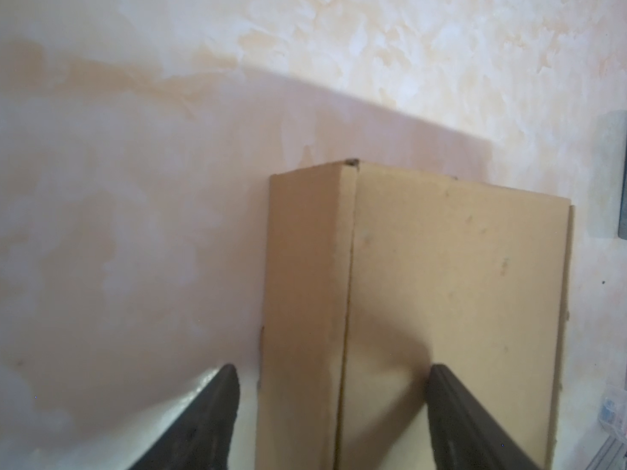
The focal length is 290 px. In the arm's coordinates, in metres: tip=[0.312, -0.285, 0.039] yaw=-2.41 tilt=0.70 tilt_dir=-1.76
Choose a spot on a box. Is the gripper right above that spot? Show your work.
Box: pixel (414, 270)
Where the gripper would land: (328, 383)
Gap right in the picture ~ 0.019 m
Gap up in the picture ~ 0.036 m
Picture right, in the arm's axes = (cos(yaw), sin(yaw)) = (cos(-2.41), sin(-2.41)) = (-0.744, -0.668)
Picture up, in the arm's axes = (-sin(yaw), cos(yaw)) = (0.668, -0.744)
Move = gap right * picture right + gap up * picture up = 0.019 * (-0.744, -0.668) + 0.036 * (0.668, -0.744) = (0.010, -0.039) m
New position = tip + move = (0.312, -0.285) + (0.010, -0.039) = (0.322, -0.324) m
Distance to move = sqrt(0.010**2 + (-0.039)**2) = 0.040 m
Lined up (within 0.02 m)? 0.040 >= 0.02, so no
